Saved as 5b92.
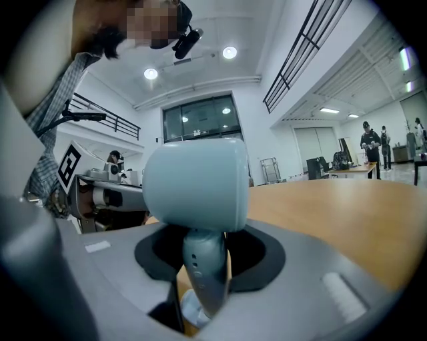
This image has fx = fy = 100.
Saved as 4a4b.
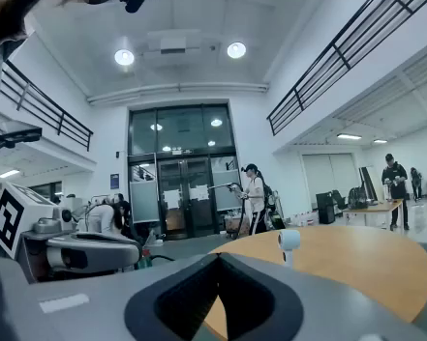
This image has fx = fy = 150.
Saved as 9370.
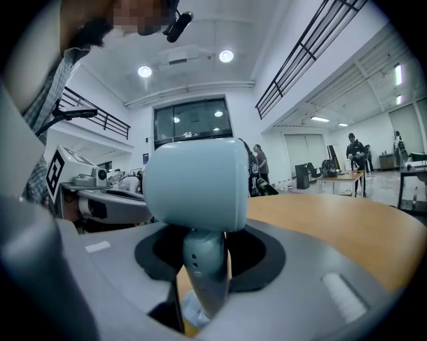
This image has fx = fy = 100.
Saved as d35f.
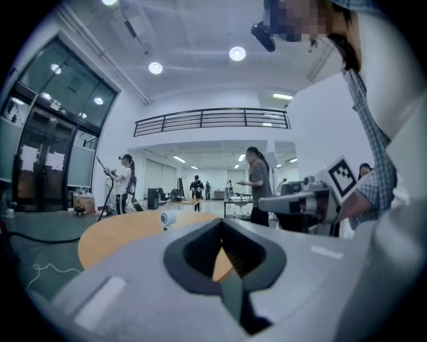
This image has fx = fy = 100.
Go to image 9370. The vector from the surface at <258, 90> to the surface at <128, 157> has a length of 528 cm.
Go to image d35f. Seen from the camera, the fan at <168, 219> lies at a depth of 31 cm.
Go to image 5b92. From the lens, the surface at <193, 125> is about 348 cm away.
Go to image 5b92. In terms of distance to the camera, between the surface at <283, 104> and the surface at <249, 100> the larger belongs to the surface at <249, 100>.
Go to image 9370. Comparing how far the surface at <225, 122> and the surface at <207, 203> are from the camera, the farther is the surface at <225, 122>.
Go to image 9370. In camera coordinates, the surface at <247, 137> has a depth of 318 cm.
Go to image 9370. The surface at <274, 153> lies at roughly 316 cm from the camera.
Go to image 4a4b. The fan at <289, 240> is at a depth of 28 cm.
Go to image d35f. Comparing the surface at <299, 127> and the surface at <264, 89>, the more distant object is the surface at <264, 89>.
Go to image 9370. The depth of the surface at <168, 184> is 7 cm.
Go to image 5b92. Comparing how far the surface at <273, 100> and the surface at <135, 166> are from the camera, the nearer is the surface at <273, 100>.
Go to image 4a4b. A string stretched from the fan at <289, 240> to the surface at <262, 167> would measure 352 cm.
